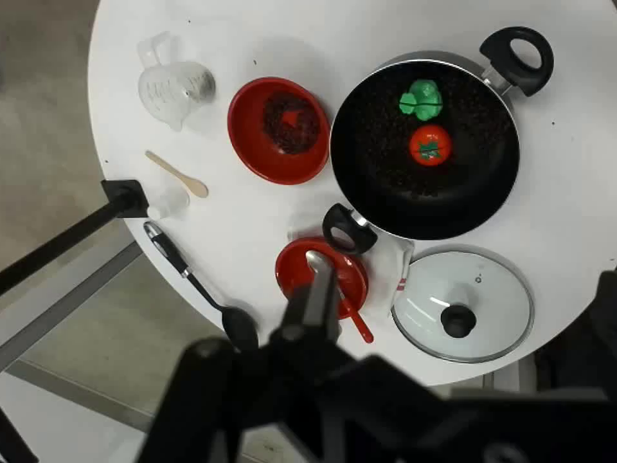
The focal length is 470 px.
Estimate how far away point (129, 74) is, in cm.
76.8
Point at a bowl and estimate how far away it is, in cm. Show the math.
Location: (248, 138)
Edge pixels: (278, 77), (278, 183)
Size in the image = 183 - 77 = 106 px
Physical size ≈ 16.2 cm
Distance from the camera = focal length · physical size / size in the image = 470 · 16.2 / 106 = 71.8 cm
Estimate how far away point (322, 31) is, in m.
0.654
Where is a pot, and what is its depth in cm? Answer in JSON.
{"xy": [428, 205], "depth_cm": 70.6}
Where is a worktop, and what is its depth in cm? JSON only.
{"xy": [569, 211], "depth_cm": 67.0}
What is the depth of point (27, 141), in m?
1.759
